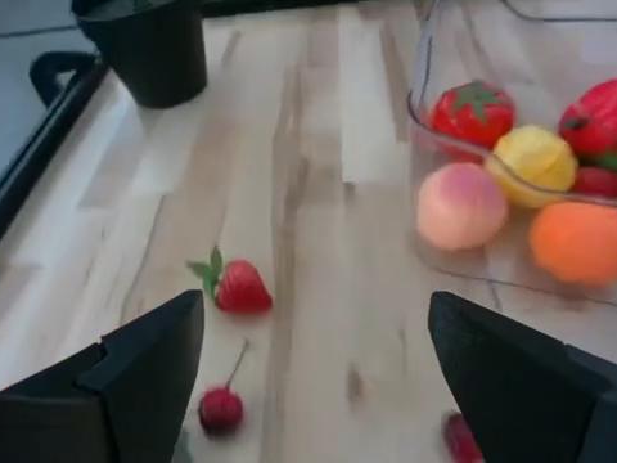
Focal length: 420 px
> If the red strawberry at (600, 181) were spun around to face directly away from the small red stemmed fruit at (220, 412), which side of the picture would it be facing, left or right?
Right.
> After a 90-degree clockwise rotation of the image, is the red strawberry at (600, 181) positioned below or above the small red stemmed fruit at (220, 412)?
Below.
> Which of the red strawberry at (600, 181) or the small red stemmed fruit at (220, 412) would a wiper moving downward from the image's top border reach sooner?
The red strawberry.
